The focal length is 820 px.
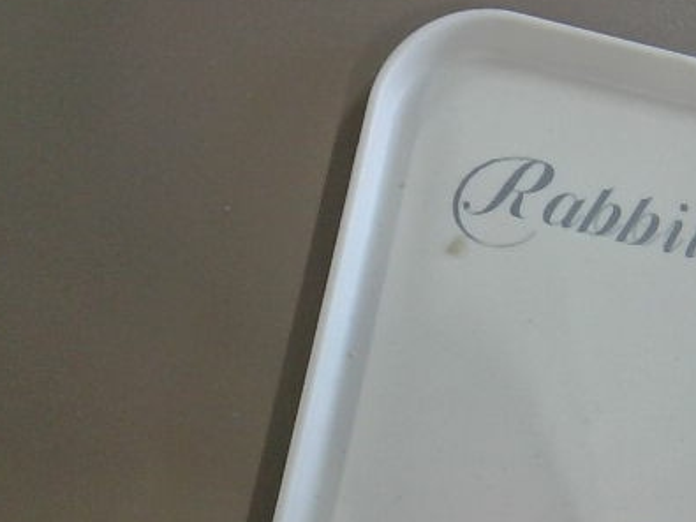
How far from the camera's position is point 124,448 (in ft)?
0.704

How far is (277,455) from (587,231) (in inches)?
4.18

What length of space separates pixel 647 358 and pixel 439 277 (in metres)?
0.063

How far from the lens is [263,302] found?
0.223m

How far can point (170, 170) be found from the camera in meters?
0.227

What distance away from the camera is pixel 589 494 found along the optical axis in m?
0.219

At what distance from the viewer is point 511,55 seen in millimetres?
235

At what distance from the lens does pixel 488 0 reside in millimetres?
241

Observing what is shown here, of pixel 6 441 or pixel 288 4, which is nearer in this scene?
pixel 6 441

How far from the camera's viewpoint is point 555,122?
9.26 inches

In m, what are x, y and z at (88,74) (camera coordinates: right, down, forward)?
(-0.071, -0.051, 0.230)

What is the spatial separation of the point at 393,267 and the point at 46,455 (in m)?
0.104

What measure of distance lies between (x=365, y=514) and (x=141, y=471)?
60 mm

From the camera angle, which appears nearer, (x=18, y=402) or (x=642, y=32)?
(x=18, y=402)

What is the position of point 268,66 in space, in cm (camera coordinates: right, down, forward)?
(-2.2, -5.5, 23.4)

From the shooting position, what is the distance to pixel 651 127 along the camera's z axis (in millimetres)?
237

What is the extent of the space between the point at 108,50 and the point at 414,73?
85 mm

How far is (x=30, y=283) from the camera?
220 millimetres

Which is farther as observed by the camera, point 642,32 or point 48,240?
point 642,32

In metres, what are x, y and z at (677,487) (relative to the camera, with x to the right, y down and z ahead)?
(0.090, 0.062, 0.220)

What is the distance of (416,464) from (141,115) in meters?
0.121
